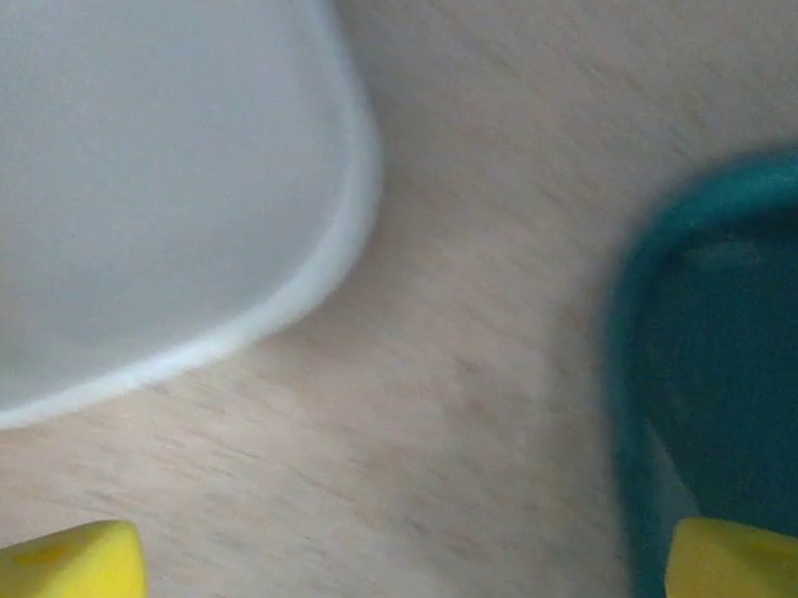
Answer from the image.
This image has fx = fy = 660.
Suppose the image is cut down the middle and the two halves trade places. Would the part of the teal tray near column 770, row 326 then sit in the right-hand half?
A: yes B: no
B
To blur out the part of the white tray near column 115, row 169 for privacy, which half of the image should I blur, left or right?
A: right B: left
B
